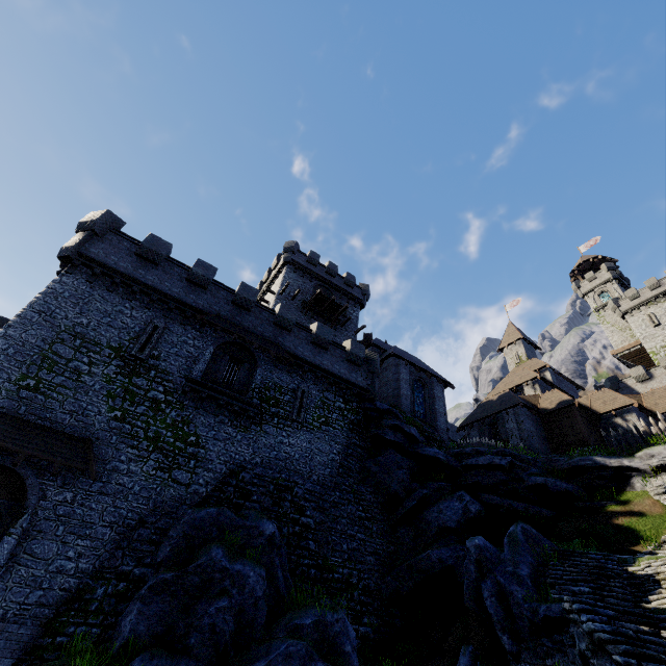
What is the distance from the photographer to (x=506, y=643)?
11492 millimetres

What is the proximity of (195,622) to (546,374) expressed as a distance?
134 ft

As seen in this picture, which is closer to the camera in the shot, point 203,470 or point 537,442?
point 203,470

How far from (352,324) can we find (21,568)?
2977 cm

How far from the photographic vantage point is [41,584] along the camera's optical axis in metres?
11.4

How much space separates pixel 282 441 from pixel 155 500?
22.0 feet

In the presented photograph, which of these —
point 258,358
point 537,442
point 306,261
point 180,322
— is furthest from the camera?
point 306,261

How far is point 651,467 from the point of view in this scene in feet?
60.8

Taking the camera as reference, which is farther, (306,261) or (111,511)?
(306,261)

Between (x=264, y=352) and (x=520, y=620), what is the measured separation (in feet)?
55.9

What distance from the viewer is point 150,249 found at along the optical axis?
1966 cm

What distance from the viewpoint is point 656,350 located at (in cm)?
4516

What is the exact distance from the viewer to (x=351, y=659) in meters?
11.7

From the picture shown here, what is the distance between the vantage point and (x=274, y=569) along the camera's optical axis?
13.5 meters

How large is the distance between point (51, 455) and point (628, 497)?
28.0 m

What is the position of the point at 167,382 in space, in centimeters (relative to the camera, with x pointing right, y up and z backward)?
(-853, -254, -1711)

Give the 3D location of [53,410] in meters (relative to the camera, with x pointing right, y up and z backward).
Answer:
(-11.73, -3.26, -13.98)

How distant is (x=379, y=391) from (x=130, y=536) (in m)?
19.0

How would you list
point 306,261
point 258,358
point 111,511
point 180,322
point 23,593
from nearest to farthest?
point 23,593, point 111,511, point 180,322, point 258,358, point 306,261

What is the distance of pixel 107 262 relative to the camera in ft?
60.0

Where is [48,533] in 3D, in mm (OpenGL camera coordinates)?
(-10316, -7261, -12070)

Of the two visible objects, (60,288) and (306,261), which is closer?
(60,288)

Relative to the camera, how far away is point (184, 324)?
19.2m
